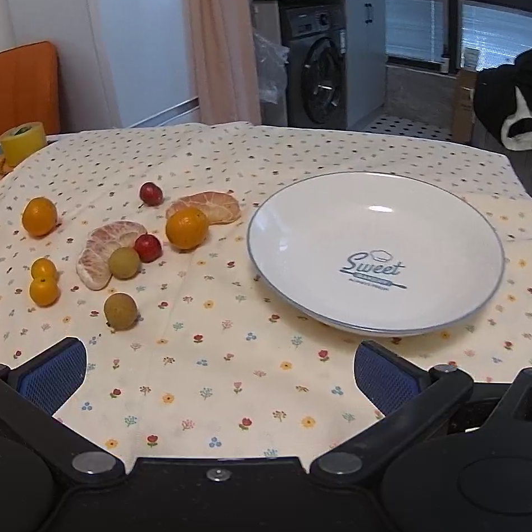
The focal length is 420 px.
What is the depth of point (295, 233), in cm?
35.5
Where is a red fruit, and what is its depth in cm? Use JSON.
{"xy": [148, 247], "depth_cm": 36.6}
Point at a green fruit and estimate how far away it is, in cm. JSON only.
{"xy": [120, 310], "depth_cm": 29.8}
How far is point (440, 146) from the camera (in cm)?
51.7
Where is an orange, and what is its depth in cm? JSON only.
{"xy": [189, 227], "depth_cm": 36.5}
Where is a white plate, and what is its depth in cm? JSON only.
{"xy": [369, 252], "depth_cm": 33.9}
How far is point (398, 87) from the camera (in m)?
2.511
